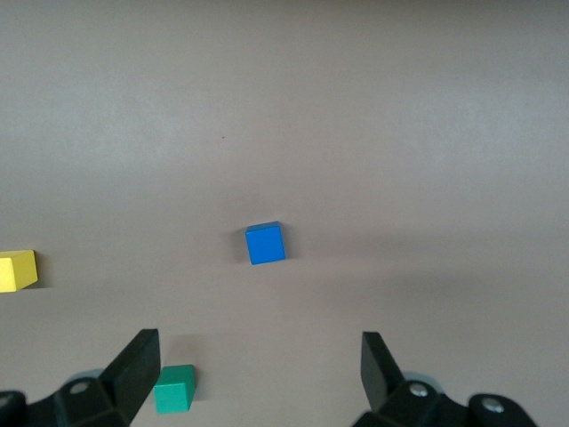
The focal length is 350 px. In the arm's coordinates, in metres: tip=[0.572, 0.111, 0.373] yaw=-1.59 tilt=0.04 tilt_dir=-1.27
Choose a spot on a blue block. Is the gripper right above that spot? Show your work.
Blue block: pixel (265, 245)
Where the gripper would land: (268, 233)
Offset right in the picture ≈ -0.004 m
Offset up in the picture ≈ -0.017 m
Picture right, in the arm's axes = (cos(yaw), sin(yaw)) = (cos(-1.59), sin(-1.59)) = (-0.019, -1.000)
Picture up, in the arm's axes = (-sin(yaw), cos(yaw)) = (1.000, -0.019)
Move = offset right * picture right + offset up * picture up = -0.004 * (-0.019, -1.000) + (-0.017) * (1.000, -0.019) = (-0.017, 0.004) m
Goal = tip + move = (0.572, 0.111) + (-0.017, 0.004) = (0.555, 0.115) m
Length of the move = sqrt((-0.017)^2 + 0.004^2) = 0.017 m
Lined up (within 0.02 m)? 0.017 < 0.02, so yes
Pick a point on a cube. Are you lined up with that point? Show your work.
Cube: pixel (174, 389)
Where the gripper would land: (268, 233)
Offset right in the picture ≈ -0.146 m
Offset up in the picture ≈ -0.238 m
Picture right, in the arm's axes = (cos(yaw), sin(yaw)) = (cos(-1.59), sin(-1.59)) = (-0.019, -1.000)
Picture up, in the arm's axes = (-sin(yaw), cos(yaw)) = (1.000, -0.019)
Move = offset right * picture right + offset up * picture up = -0.146 * (-0.019, -1.000) + (-0.238) * (1.000, -0.019) = (-0.235, 0.151) m
Goal = tip + move = (0.572, 0.111) + (-0.235, 0.151) = (0.337, 0.262) m
Length of the move = sqrt((-0.235)^2 + 0.151^2) = 0.279 m
Lined up (within 0.02 m)? 0.279 >= 0.02, so no
